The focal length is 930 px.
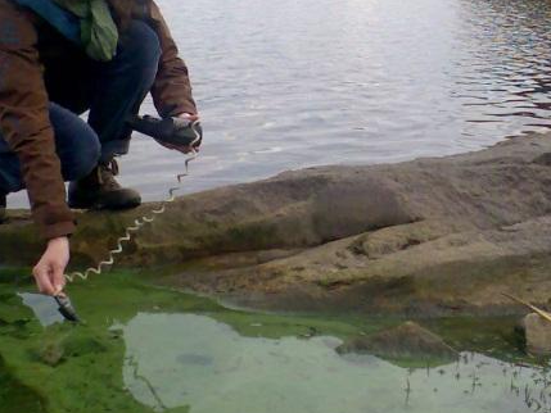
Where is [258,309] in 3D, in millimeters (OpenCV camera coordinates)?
(-70, 430, 3882)

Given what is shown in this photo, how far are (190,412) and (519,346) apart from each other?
1.37 m

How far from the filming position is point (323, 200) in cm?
450

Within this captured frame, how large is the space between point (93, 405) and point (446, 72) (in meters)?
10.6

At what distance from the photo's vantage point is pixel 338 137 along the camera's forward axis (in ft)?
26.2

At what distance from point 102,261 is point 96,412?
4.63 feet

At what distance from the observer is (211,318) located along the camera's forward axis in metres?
3.74

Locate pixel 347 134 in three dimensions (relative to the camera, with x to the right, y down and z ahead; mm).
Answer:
(637, -643, 8172)

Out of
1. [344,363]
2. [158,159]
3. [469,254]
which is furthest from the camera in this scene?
[158,159]

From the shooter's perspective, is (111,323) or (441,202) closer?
(111,323)

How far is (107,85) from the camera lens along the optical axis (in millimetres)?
3926

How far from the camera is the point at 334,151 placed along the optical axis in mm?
7439

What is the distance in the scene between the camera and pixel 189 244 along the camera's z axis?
4.37 meters

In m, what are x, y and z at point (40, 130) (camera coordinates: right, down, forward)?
(-0.80, -0.26, 3.15)

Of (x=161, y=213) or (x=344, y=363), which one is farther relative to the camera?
(x=161, y=213)

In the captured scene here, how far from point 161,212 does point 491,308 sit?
1.56m

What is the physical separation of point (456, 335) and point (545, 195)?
137cm

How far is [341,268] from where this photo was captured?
405cm

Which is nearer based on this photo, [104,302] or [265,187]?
[104,302]

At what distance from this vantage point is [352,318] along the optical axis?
12.6 ft

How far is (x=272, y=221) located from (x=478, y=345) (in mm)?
1248

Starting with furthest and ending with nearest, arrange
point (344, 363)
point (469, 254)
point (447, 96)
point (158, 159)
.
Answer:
point (447, 96)
point (158, 159)
point (469, 254)
point (344, 363)

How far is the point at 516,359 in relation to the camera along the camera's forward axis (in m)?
3.45
